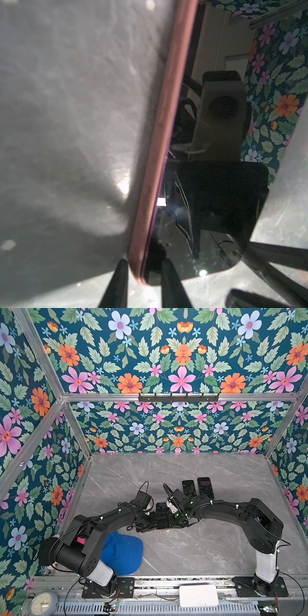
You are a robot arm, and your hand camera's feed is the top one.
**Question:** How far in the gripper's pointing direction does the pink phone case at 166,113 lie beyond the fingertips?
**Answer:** 0.012 m

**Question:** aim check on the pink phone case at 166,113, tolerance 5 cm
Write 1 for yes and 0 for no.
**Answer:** 0

